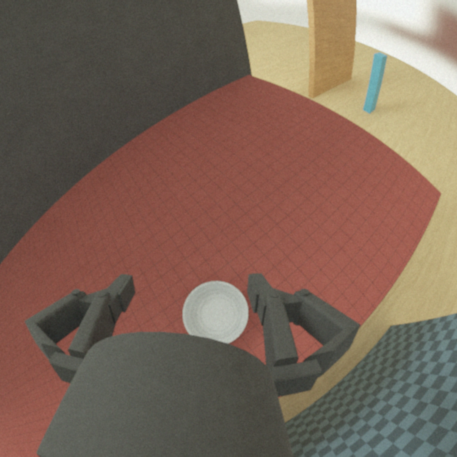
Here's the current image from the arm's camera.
Q: So how far away from us is the bowl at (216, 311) in this picture? [meters]
A: The depth of the bowl is 0.296 meters.
Q: Moving forward 0.2 meters along where it's aimed, does the hand stay short of the spot at (149, 189)? Reply YES or NO.
A: YES
Q: how far the spot at (66, 266) from gripper fingers
[meters]
A: The Euclidean distance from the gripper fingertips to the spot at (66, 266) is 0.429 meters.
Q: How far ahead along the tool axis is the spot at (296, 237) from the TCP? [meters]
A: In the gripper's forward direction, the gap from the tips to the spot at (296, 237) measures 0.200 meters.
Q: Left of the end effector or right of it, where's the bowl?
A: To grasp the bowl, the jaws have to slide right.
